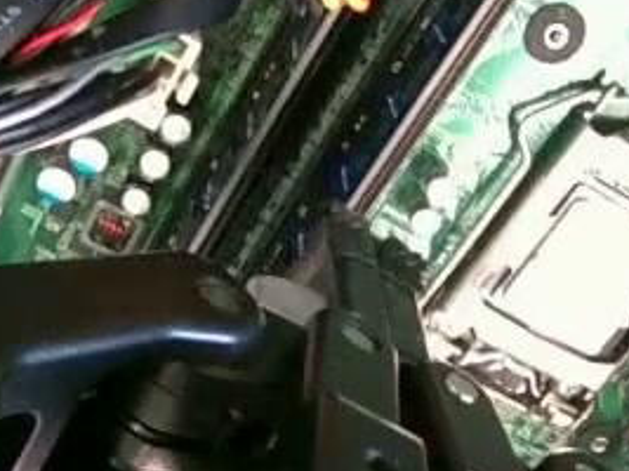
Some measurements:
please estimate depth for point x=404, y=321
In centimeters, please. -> approximately 14.0 centimetres
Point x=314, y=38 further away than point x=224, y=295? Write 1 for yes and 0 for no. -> 1
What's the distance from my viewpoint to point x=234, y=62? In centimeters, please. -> approximately 18.4 centimetres
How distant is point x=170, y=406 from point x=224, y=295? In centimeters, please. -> approximately 1.5 centimetres
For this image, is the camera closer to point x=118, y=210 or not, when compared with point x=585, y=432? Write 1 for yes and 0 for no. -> 1
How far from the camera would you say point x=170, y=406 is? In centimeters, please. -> approximately 10.7 centimetres
